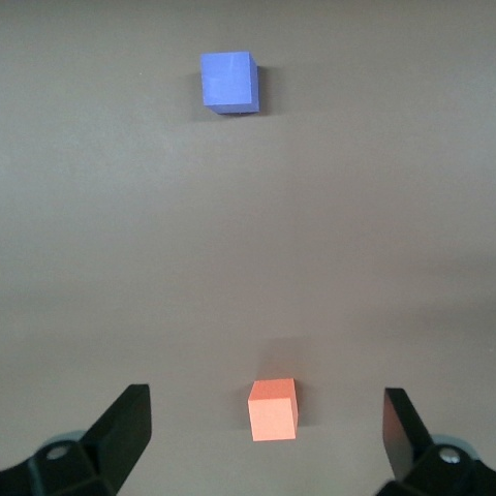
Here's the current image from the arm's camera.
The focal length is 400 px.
How far off is the blue block at <228, 72> from the orange block at <272, 398>?
Answer: The direct distance between the orange block at <272, 398> and the blue block at <228, 72> works out to 42.9 centimeters.
Can you estimate how wide the orange block at <272, 398> actually is?
Answer: The estimated width of the orange block at <272, 398> is 6.7 centimeters.
Which is the more faraway one, the blue block at <228, 72> or the orange block at <272, 398>?
Answer: Of the two, the blue block at <228, 72> and the orange block at <272, 398>, the farther is the orange block.
